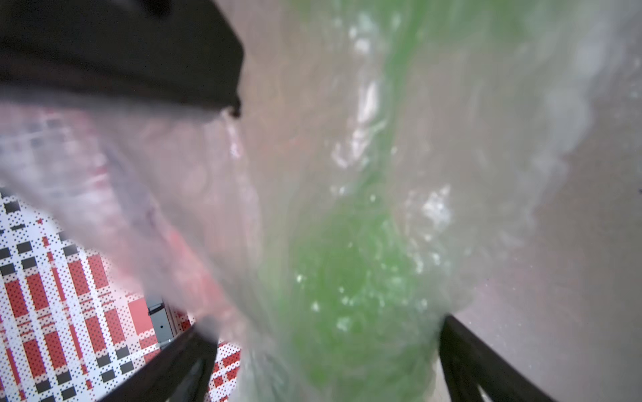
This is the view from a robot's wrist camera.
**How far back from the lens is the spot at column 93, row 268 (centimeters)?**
about 46.4 centimeters

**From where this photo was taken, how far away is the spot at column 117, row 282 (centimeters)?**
about 47.6 centimeters

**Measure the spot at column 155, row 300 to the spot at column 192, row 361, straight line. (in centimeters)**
about 50.7 centimeters

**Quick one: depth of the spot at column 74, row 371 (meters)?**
about 0.442 meters

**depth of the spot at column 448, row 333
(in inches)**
about 3.3 inches

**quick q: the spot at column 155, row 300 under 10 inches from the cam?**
no

